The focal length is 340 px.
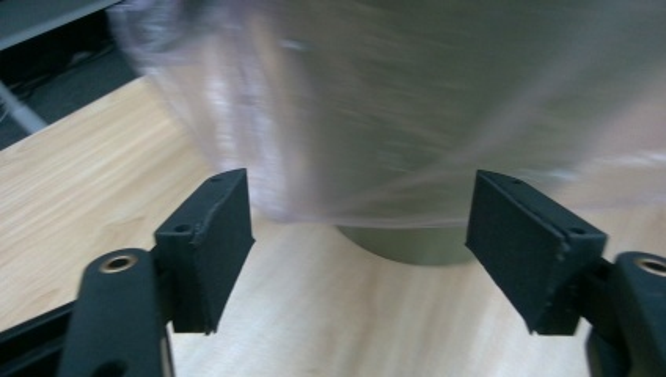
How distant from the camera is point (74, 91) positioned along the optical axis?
1543 millimetres

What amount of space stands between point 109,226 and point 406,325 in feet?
0.714

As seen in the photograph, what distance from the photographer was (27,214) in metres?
0.260

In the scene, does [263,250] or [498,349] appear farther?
[263,250]

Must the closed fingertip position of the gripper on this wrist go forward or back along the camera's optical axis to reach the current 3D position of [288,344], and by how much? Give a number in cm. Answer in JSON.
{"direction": "forward", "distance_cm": 7.4}

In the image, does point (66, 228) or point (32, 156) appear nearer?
point (66, 228)

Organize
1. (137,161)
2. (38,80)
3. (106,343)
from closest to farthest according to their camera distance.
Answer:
(106,343), (137,161), (38,80)

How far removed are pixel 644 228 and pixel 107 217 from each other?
1.222 feet

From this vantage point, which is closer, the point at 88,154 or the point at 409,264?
the point at 409,264

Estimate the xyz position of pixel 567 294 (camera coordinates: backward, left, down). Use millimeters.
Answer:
(-73, -50, 23)

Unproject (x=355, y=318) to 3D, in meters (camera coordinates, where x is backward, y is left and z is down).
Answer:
(-0.194, -0.013, 0.074)

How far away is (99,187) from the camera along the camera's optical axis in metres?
0.273

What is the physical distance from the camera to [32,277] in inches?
8.85

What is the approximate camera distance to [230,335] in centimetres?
19.2

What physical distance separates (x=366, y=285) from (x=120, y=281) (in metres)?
0.162

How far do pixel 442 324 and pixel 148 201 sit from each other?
224 millimetres

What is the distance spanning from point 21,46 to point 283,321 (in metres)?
1.999

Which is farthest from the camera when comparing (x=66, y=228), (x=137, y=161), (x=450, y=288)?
(x=137, y=161)

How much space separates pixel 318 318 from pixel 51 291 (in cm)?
17.4

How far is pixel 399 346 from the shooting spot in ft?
0.602

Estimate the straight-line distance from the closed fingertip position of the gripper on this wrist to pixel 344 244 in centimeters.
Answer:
11.6

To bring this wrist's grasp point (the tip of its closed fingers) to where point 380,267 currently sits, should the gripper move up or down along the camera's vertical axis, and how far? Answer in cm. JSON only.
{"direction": "down", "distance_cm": 4.2}

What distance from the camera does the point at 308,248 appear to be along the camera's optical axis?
0.738ft

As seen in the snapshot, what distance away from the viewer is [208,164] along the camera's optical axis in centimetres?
28.3

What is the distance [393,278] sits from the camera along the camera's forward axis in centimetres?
20.8

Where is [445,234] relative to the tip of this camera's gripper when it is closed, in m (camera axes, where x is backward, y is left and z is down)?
(-0.074, -0.052, 0.018)

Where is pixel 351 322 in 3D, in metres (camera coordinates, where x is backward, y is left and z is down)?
(-0.193, -0.010, 0.076)
